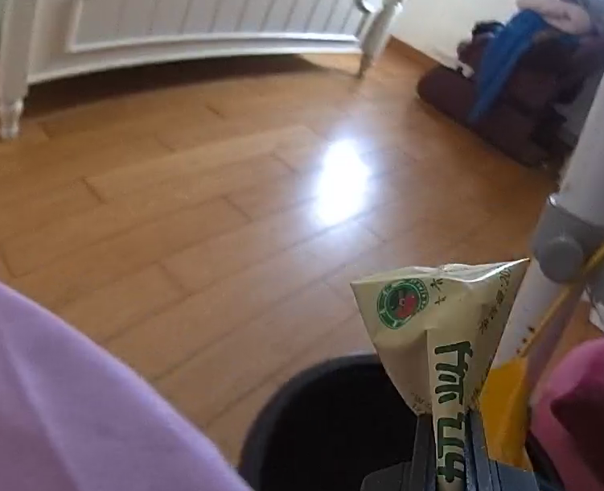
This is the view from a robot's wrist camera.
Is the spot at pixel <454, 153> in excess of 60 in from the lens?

yes

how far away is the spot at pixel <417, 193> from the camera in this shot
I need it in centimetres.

167.6 cm

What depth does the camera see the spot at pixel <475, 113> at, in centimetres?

229.5 cm

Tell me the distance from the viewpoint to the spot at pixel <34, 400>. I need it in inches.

7.4 in

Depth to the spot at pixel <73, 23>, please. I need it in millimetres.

1240 mm

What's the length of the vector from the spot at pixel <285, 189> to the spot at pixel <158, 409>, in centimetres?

126.2 cm

